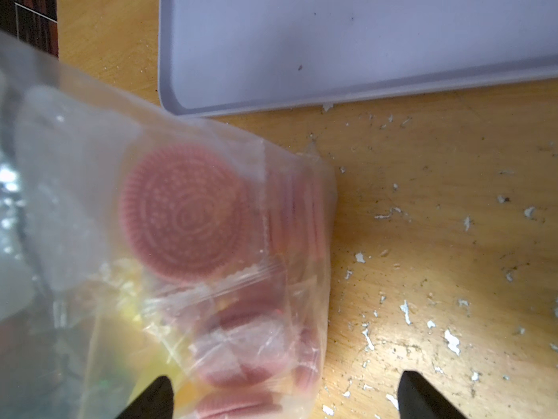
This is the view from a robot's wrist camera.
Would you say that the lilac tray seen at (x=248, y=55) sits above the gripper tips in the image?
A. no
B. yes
B.

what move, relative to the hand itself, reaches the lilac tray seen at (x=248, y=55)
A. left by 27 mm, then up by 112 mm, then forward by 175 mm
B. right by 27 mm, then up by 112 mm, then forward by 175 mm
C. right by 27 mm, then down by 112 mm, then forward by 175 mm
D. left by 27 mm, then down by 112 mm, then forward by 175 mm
A.

